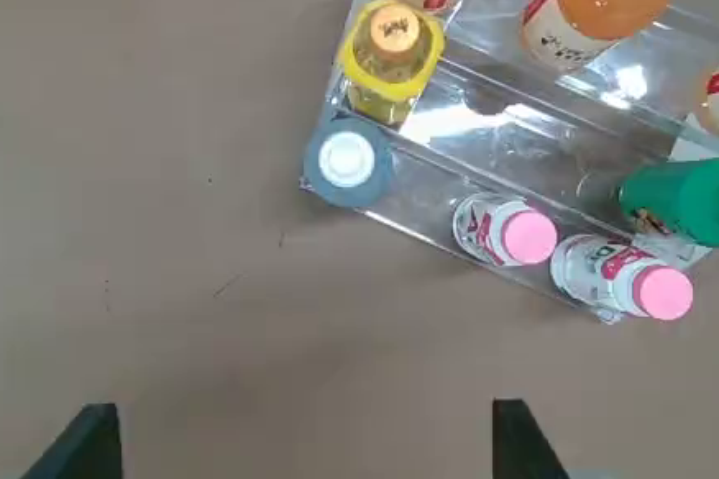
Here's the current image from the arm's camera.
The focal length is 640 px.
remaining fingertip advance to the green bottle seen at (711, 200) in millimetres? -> 285mm
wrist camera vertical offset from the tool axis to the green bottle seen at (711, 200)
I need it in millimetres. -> up by 10mm
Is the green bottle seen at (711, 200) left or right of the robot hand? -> right
